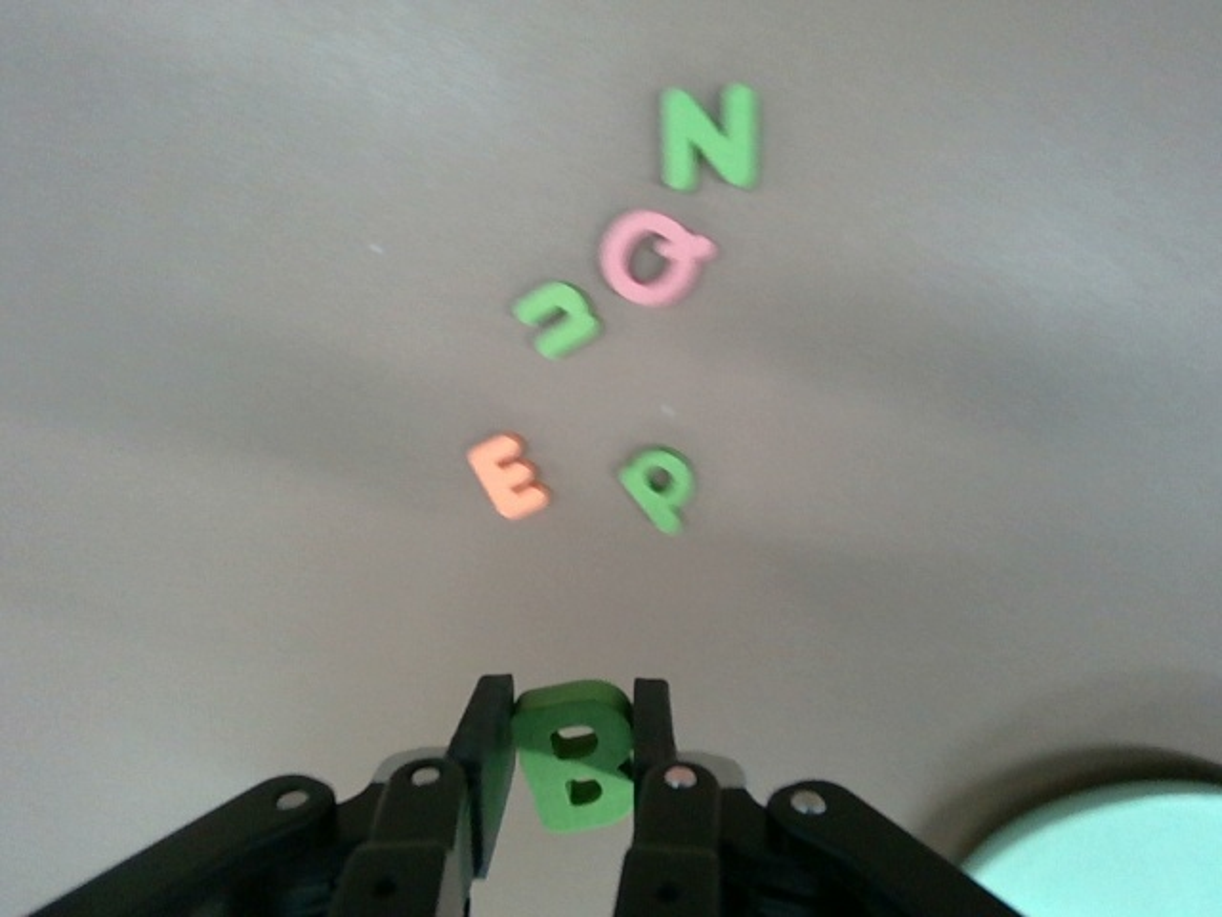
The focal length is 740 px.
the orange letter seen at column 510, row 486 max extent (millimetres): 34
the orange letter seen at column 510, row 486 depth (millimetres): 298
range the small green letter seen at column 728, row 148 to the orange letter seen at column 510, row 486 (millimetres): 149
